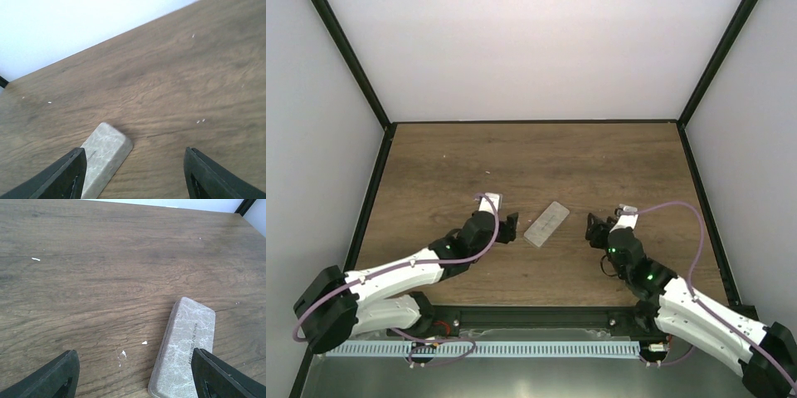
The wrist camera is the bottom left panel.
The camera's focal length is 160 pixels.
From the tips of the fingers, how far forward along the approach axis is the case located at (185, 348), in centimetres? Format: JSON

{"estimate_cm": 10.4}

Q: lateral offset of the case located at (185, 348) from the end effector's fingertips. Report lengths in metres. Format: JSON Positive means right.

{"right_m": 0.069}

